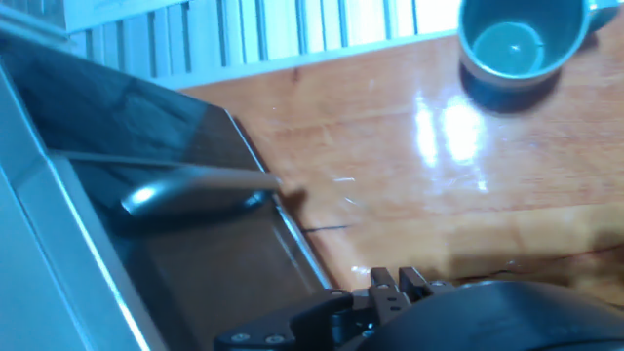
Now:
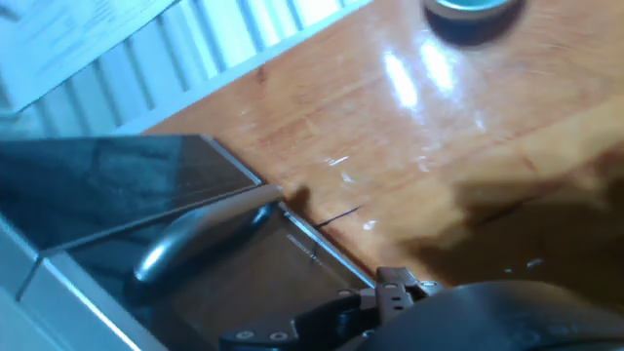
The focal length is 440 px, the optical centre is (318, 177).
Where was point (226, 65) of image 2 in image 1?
[267, 57]
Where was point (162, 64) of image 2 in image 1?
[210, 36]
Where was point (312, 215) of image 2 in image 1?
[302, 219]
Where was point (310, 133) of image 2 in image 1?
[324, 142]
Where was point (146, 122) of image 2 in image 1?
[179, 82]
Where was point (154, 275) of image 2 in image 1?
[141, 211]
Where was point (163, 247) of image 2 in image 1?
[156, 189]
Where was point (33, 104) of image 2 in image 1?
[85, 32]
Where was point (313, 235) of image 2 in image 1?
[297, 237]
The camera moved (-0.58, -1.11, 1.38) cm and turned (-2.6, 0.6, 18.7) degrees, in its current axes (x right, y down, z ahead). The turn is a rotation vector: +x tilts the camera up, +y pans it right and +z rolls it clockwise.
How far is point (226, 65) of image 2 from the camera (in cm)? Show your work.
In image 1: (267, 57)
Lens distortion: small
Corrected for the turn = (267, 57) rotated by (2.6, -0.6, -18.7) degrees = (222, 59)
Shift in y = 59 - 65 = -6 px, too small to triangulate
Estimated depth ≈ 44.1 cm
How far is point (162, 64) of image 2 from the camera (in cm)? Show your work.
In image 1: (210, 36)
Lens distortion: small
Corrected for the turn = (210, 36) rotated by (2.6, -0.6, -18.7) degrees = (160, 57)
Shift in y = 57 - 64 = -7 px, too small to triangulate
Estimated depth ≈ 46.0 cm
